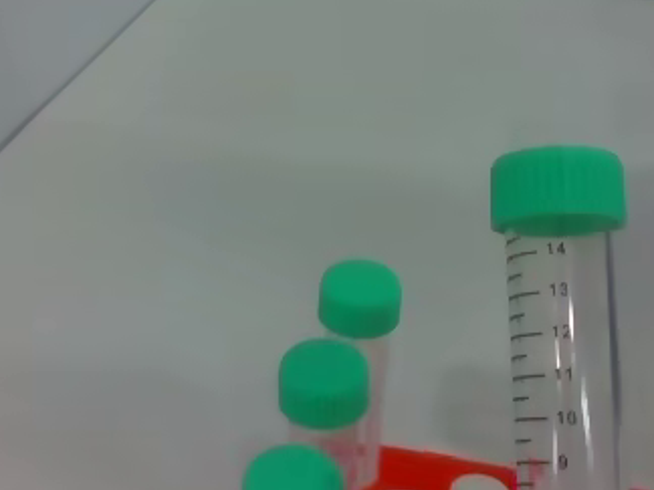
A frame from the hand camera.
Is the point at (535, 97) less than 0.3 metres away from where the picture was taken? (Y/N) N
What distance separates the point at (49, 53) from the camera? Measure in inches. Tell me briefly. The point at (49, 53) is at a depth of 23.7 inches.
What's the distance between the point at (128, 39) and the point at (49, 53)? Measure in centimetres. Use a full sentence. A straight line from the point at (128, 39) to the point at (49, 53) would be 8.7 centimetres long.
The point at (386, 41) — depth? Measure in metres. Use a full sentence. Seen from the camera, the point at (386, 41) lies at a depth of 0.697 metres.
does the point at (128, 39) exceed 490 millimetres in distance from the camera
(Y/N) Y
